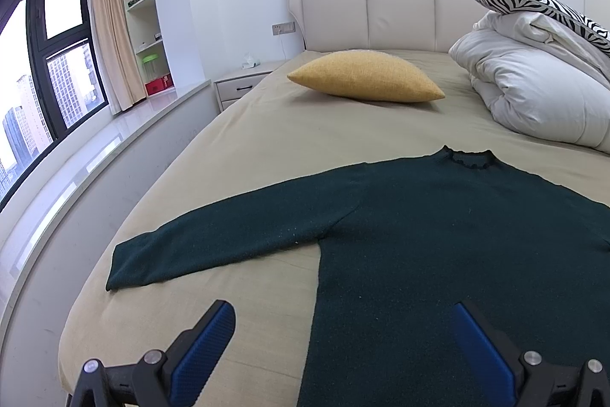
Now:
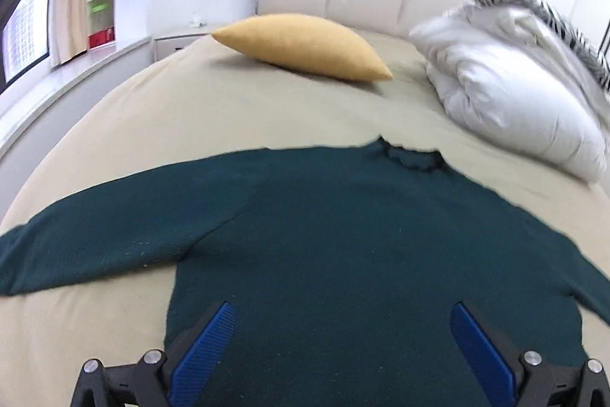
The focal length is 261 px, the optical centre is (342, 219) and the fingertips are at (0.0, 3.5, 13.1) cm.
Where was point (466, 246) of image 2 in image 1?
[519, 218]
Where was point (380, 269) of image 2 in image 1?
[459, 235]
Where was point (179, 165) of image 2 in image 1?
[301, 179]
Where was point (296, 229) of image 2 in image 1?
[399, 214]
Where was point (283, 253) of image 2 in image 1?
[394, 228]
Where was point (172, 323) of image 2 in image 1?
[322, 280]
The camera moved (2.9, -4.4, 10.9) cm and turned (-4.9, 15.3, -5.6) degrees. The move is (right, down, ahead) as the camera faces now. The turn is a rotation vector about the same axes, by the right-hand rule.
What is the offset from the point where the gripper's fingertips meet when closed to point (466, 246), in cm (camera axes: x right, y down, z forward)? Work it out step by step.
In image 1: (519, 218)
Lens distortion: large, but it mostly cancels out here
With the camera's turn undone = (519, 218) rotated by (4.9, -15.3, 5.6) degrees = (432, 209)
Parallax in y = 209 - 246 = -37 px
Pixels from centre = 209 - 219 = -10 px
Depth = (focal length * move down - pixels from centre * move ahead) / parallax = (261 * (-4.4) - (-10) * 10.9) / (-37) = (-1148.4 - (-109)) / (-37) = -1039.4 / (-37) = 28.1 cm
Right of the camera ~ 14.6 cm
Down from the camera ~ 3.2 cm
Offset = (right, down, depth) - fingertips = (14.6, 3.2, 28.1) - (0.0, 3.5, 13.1) = (14.6, -0.3, 15.0) cm
Would closing now pinch that exact spot? no
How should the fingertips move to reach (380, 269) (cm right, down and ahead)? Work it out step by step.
In image 1: (459, 235)
Lens distortion: small
With the camera's turn undone = (459, 235) rotated by (4.9, -15.3, 5.6) degrees = (382, 219)
Parallax in y = 219 - 269 = -50 px
Pixels from centre = 219 - 219 = 0 px
Depth = (focal length * move down - pixels from centre * move ahead) / parallax = (261 * (-4.4) - 0 * 10.9) / (-50) = (-1148.4 - 0) / (-50) = -1148.4 / (-50) = 23.0 cm
Right of the camera ~ 3.5 cm
Down from the camera ~ 4.4 cm
Offset = (right, down, depth) - fingertips = (3.5, 4.4, 23.0) - (0.0, 3.5, 13.1) = (3.5, 0.9, 9.9) cm
Would closing now pinch that exact spot? no
